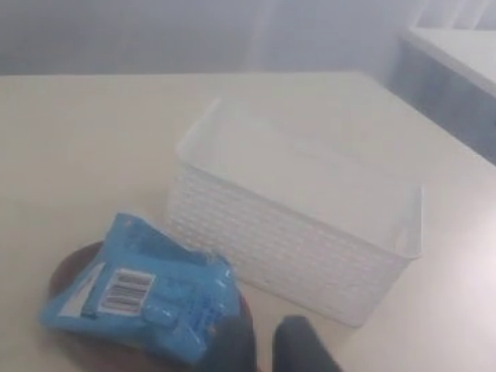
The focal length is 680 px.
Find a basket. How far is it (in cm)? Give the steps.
Position in the image: (310, 224)
Opposite edges: (180, 165), (404, 266)
Size in the image = sqrt((404 - 180)^2 + (266 - 165)^2) = 246 px
Actual size ≈ 19.4 cm
Distance = focal length * actual size / size in the image = 680 * 19.4 / 246 = 53.6 cm
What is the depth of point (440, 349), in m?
0.595
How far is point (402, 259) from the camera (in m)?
0.532
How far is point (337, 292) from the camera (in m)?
0.566
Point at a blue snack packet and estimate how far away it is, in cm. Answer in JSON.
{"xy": [151, 293], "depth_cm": 45.1}
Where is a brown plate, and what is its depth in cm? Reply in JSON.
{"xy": [126, 365], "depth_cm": 44.8}
